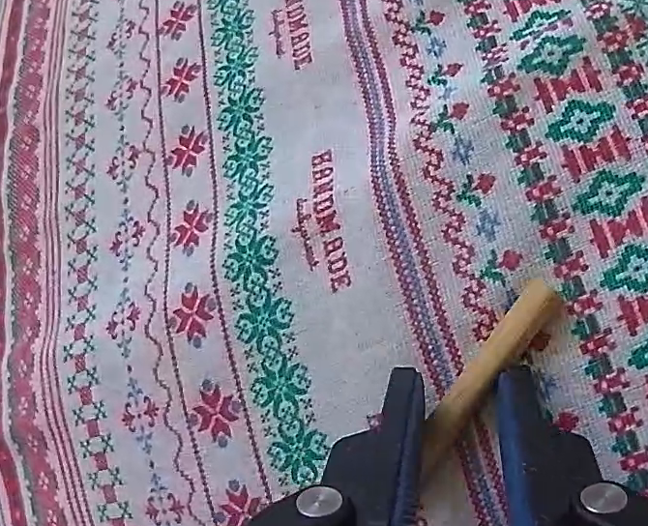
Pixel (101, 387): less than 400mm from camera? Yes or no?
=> yes
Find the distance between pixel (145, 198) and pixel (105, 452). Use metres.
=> ~0.086m
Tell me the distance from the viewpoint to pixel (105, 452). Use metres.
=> ~0.185m
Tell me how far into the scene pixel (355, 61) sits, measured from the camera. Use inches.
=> ~6.4in
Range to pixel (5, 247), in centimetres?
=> ~24.5cm
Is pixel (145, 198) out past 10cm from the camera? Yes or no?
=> yes
